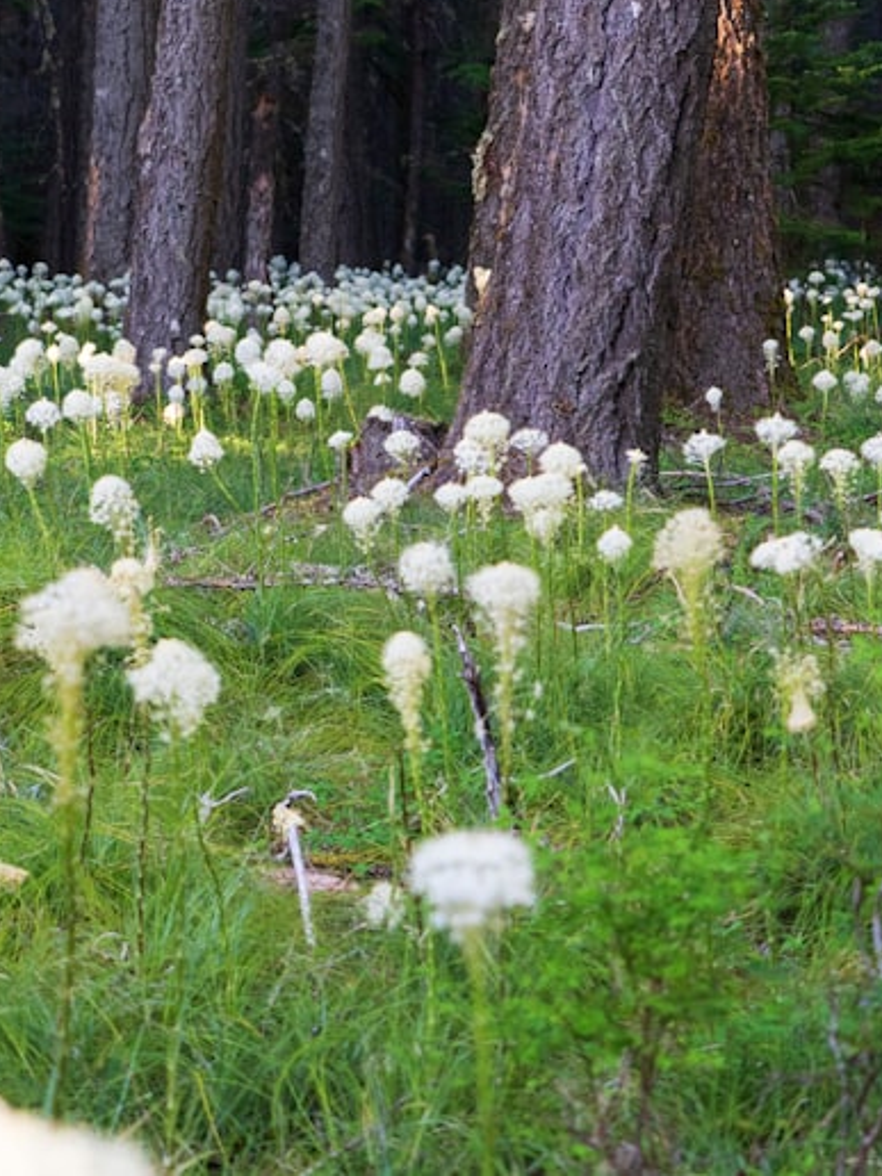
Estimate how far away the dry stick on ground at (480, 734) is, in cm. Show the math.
Edges: (461, 626), (499, 820)
Physical size ~ 37.5 cm
Apparent size = sqrt((499 - 461)**2 + (820 - 626)**2) = 198 px
Focal length ~ 1750 px
Depth = focal length * physical size / apparent size = 1750 * 37.5 / 198 = 331.4 cm
